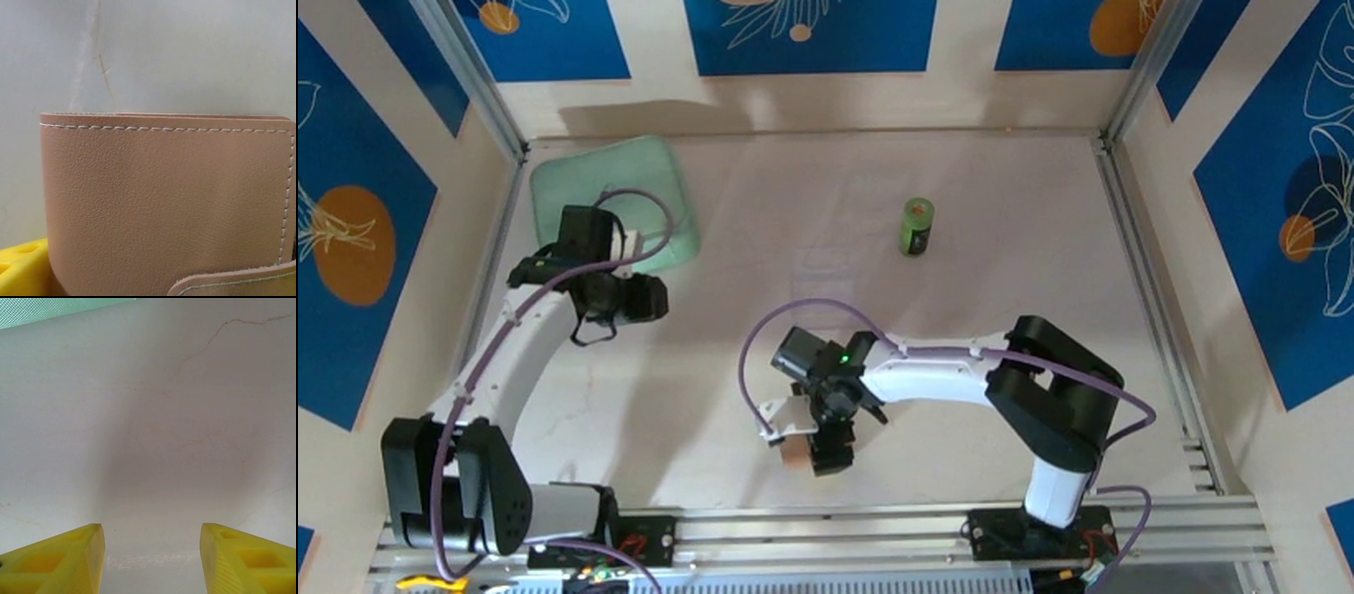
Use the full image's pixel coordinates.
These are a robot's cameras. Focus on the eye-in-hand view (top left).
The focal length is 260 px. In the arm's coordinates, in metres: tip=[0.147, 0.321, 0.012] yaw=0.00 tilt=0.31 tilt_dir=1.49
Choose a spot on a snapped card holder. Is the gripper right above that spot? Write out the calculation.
Snapped card holder: pixel (164, 203)
Spot straight below the gripper: (179, 249)
Offset right in the picture ≈ -0.005 m
Offset up in the picture ≈ 0.026 m
Picture right, in the arm's axes = (cos(yaw), sin(yaw)) = (cos(0.00), sin(0.00)) = (1.000, 0.000)
Picture up, in the arm's axes = (-sin(yaw), cos(yaw)) = (0.000, 1.000)
Move = offset right · picture right + offset up · picture up = -0.005 · (1.000, 0.000) + 0.026 · (0.000, 1.000) = (-0.005, 0.026) m
New position = tip + move = (0.147, 0.321) + (-0.005, 0.026) = (0.142, 0.347) m
Distance to move = √((-0.005)² + 0.026²) = 0.026 m
Lined up (within 0.02 m)? 0.026 ≥ 0.02, so no
